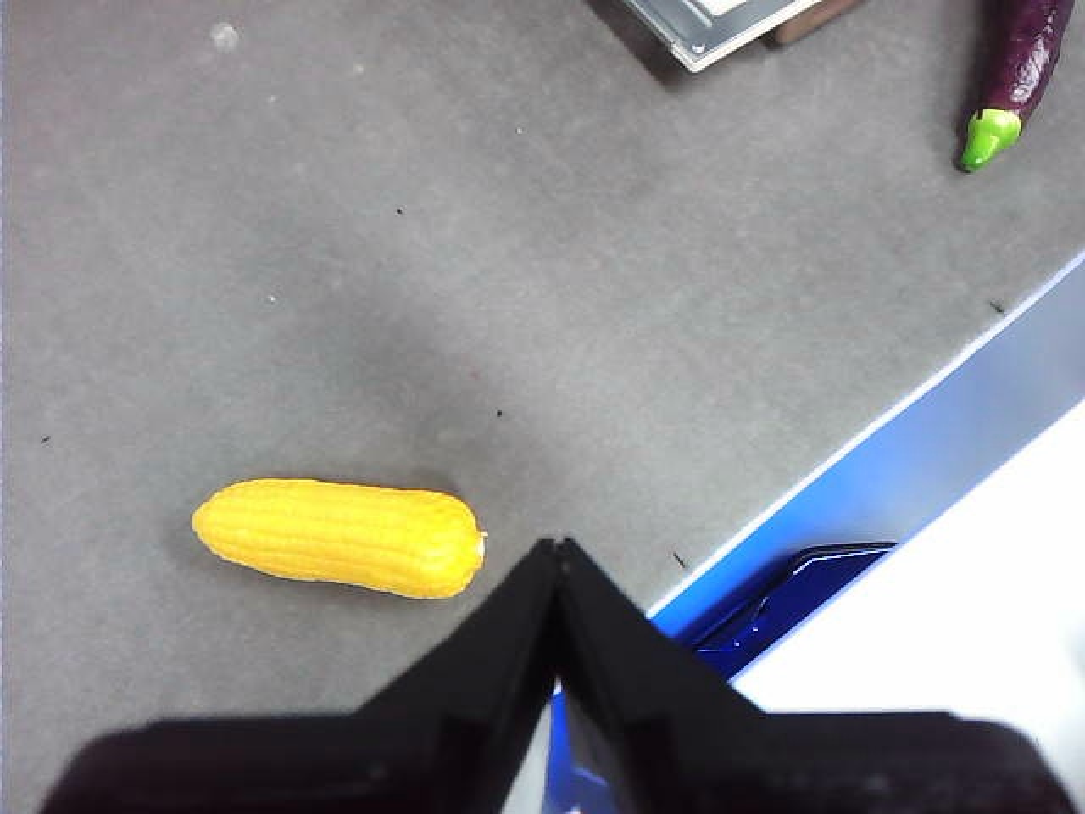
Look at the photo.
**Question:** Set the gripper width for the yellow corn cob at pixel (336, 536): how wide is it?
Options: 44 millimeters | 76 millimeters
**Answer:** 44 millimeters

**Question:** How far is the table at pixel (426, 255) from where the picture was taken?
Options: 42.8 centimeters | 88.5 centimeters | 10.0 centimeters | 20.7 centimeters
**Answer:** 42.8 centimeters

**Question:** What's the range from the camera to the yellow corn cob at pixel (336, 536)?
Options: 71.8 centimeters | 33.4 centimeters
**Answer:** 33.4 centimeters

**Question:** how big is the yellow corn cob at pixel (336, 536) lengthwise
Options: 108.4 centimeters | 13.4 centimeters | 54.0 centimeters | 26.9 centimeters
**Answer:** 13.4 centimeters

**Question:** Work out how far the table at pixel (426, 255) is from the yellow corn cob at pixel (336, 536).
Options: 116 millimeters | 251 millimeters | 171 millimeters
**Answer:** 171 millimeters

